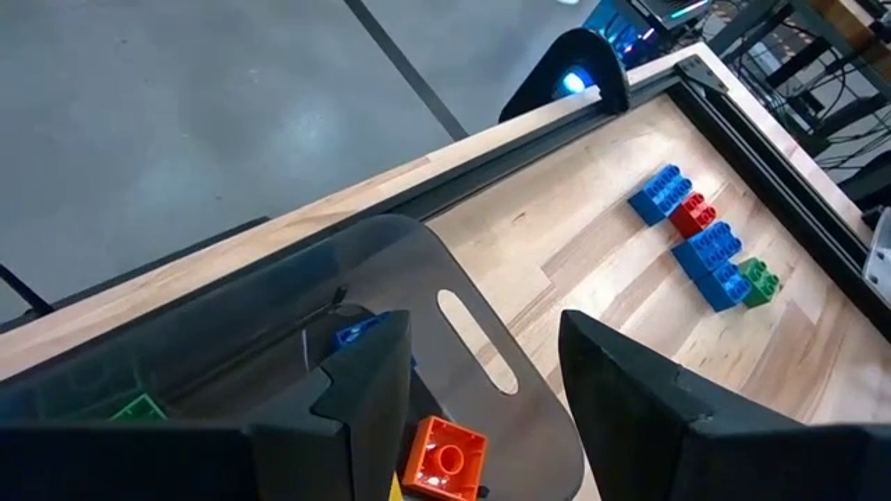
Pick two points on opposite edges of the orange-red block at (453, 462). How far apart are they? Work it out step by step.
Real size: about 3.4 cm
Edge pixels: (410, 450), (481, 470)
Size in pixels = sqrt((481 - 410)^2 + (470 - 450)^2) = 74 px
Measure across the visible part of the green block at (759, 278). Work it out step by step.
Real size: about 4.1 cm
Edge pixels: (756, 258), (763, 304)
Size in pixels = sqrt((763 - 756)^2 + (304 - 258)^2) = 47 px
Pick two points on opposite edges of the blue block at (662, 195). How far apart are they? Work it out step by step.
Real size: about 3.3 cm
Edge pixels: (648, 181), (675, 209)
Size in pixels = sqrt((675 - 648)^2 + (209 - 181)^2) = 39 px
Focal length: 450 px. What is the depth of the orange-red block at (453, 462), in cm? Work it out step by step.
Depth = focal length * real size / size in pixels = 450 * 3.4 / 74 = 20.7 cm
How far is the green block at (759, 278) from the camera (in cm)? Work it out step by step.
Depth = focal length * real size / size in pixels = 450 * 4.1 / 47 = 39.3 cm
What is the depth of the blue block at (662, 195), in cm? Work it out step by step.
Depth = focal length * real size / size in pixels = 450 * 3.3 / 39 = 38.1 cm
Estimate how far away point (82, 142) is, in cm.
108.0
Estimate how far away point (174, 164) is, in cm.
114.3
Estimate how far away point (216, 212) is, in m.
1.13
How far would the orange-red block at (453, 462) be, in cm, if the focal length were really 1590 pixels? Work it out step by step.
Depth = focal length * real size / size in pixels = 1590 * 3.4 / 74 = 73.1 cm
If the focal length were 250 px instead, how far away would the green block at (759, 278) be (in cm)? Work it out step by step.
Depth = focal length * real size / size in pixels = 250 * 4.1 / 47 = 21.8 cm
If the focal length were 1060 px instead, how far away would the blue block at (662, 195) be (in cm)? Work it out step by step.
Depth = focal length * real size / size in pixels = 1060 * 3.3 / 39 = 89.7 cm
